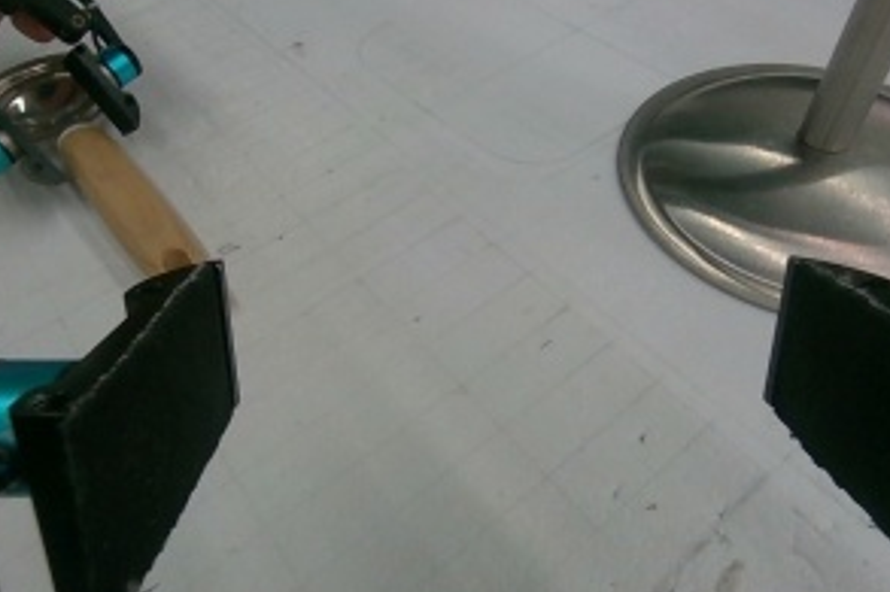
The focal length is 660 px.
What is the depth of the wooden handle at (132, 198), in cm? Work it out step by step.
Actual size ~ 2.4 cm
Endpoints: (103, 221), (154, 182)
Size in the image = sqrt((154 - 103)**2 + (221 - 182)**2) = 64 px
Depth = focal length * actual size / size in the image = 660 * 2.4 / 64 = 24.8 cm
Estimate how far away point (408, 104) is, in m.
0.306
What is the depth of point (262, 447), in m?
0.199
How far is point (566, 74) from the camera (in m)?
0.314
